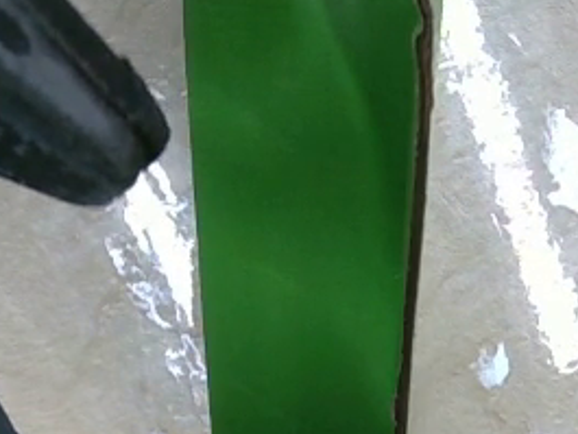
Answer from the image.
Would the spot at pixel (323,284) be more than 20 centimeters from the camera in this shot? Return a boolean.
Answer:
false
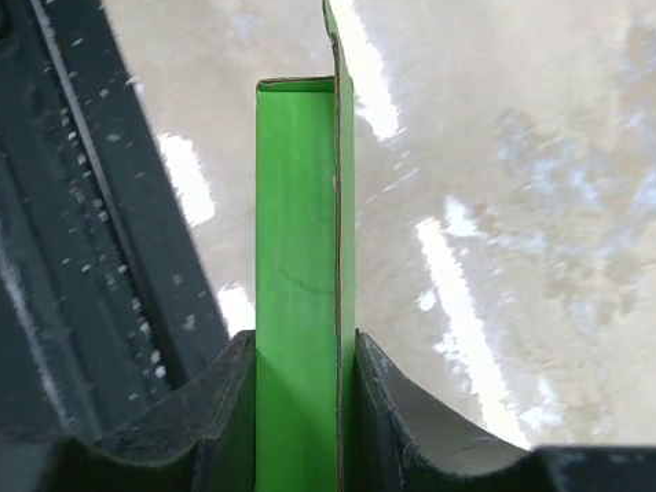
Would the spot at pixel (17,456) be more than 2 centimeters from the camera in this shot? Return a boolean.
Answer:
true
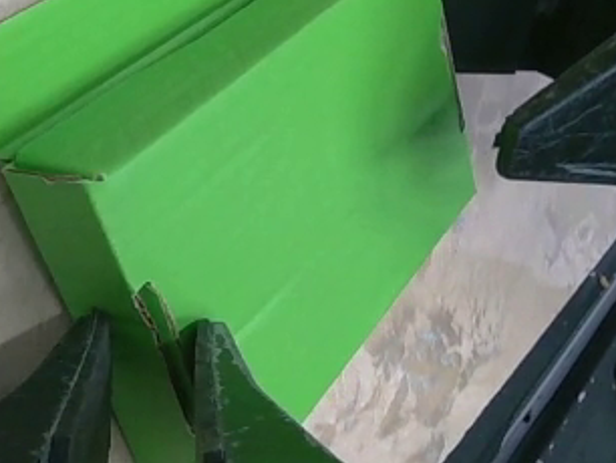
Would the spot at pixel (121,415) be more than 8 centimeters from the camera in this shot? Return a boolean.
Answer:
true
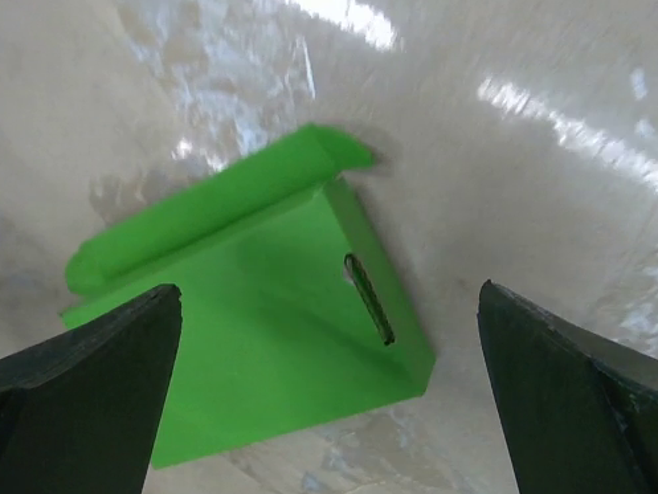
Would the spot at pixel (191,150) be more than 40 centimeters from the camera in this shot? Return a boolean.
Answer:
false
